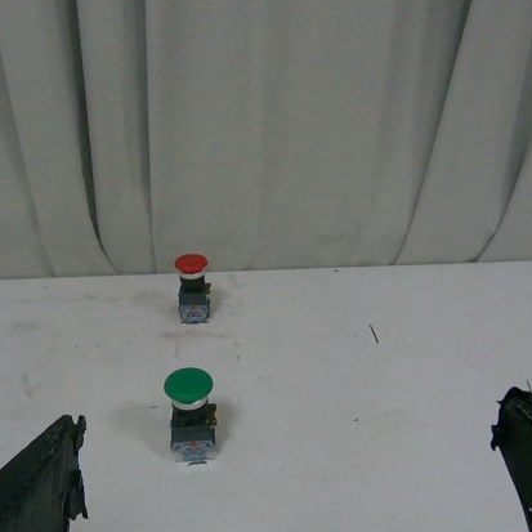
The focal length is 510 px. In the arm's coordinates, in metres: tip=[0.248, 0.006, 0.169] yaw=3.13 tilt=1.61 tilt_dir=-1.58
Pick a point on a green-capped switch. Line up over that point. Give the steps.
Green-capped switch: at (190, 416)
Going straight down, the gripper lands: below the picture
Offset right in the picture ≈ -0.044 m
Offset up in the picture ≈ 0.234 m
Picture right, in the arm's axes = (cos(yaw), sin(yaw)) = (cos(3.13), sin(3.13)) = (-1.000, 0.012)
Picture up, in the arm's axes = (-sin(yaw), cos(yaw)) = (-0.012, -1.000)
Move = offset right × picture right + offset up × picture up = -0.044 × (-1.000, 0.012) + 0.234 × (-0.012, -1.000) = (0.041, -0.235) m
Goal = tip + move = (0.248, 0.006) + (0.041, -0.235) = (0.289, -0.229) m
Distance to move = √(0.041² + (-0.235)²) = 0.239 m
Lined up to begin with (within 0.02 m)? 0.239 ≥ 0.02, so no
